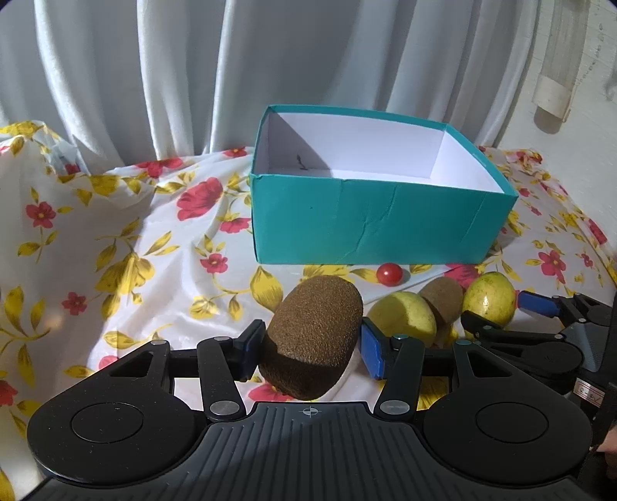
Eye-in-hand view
If the teal box at (x=348, y=187) were picked up and set down at the floral cloth at (x=118, y=259), it would have traveled across the image to the left.
In the image, the floral cloth at (x=118, y=259) is, relative to the kiwi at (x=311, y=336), on the left.
the floral cloth at (x=118, y=259) is the destination; in depth from the camera, the kiwi goes farther
Carrying the big yellow fruit at (x=401, y=312) to the floral cloth at (x=118, y=259) means a horizontal move to the left in the frame.
direction to move the floral cloth at (x=118, y=259) to reach the small red fruit at (x=388, y=273), left or right: right
The floral cloth at (x=118, y=259) is the target; the vertical direction the kiwi needs to travel in the image is up.
